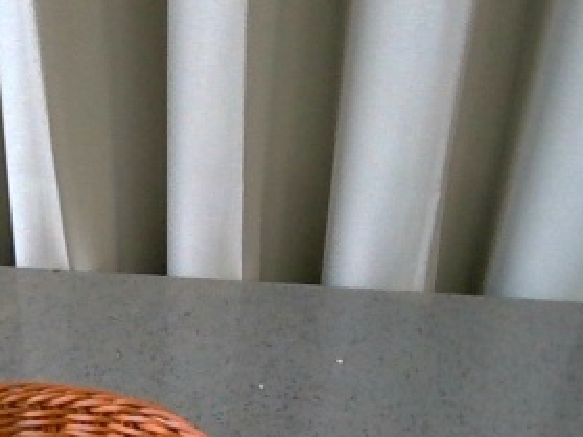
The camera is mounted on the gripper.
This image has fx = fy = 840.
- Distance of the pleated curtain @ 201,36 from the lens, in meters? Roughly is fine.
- 0.60 m
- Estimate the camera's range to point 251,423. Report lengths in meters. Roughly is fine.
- 0.51 m
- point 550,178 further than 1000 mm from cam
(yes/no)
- No
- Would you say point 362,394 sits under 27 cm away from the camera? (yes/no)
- No
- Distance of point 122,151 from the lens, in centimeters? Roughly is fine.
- 66 cm
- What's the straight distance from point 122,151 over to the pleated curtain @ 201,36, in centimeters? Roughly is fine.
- 12 cm
